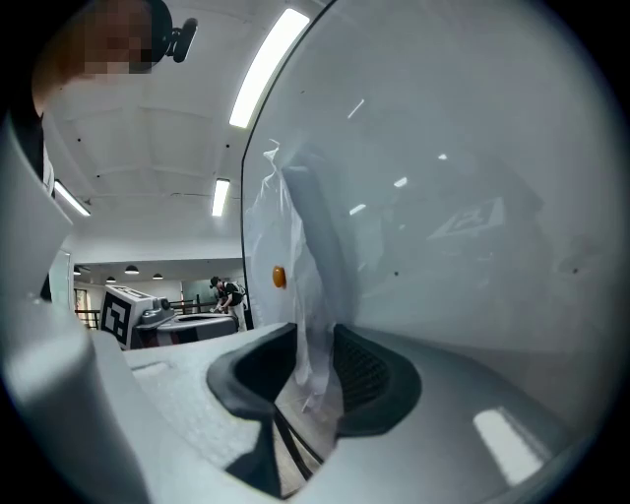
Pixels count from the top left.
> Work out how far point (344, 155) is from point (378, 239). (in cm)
6.8 cm.
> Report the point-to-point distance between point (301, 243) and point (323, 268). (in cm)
3.1 cm.
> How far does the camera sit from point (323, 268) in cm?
12.9 cm.
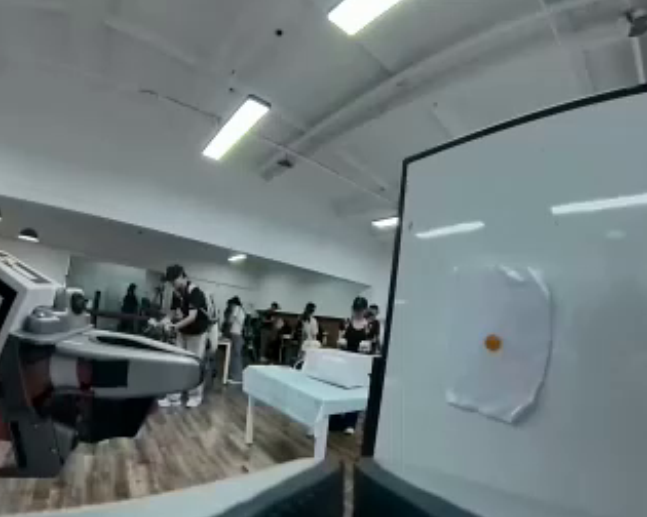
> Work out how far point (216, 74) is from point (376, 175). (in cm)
250.3 cm.
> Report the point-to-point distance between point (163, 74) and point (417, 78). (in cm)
274.0 cm.
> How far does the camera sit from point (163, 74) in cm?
317.1 cm.
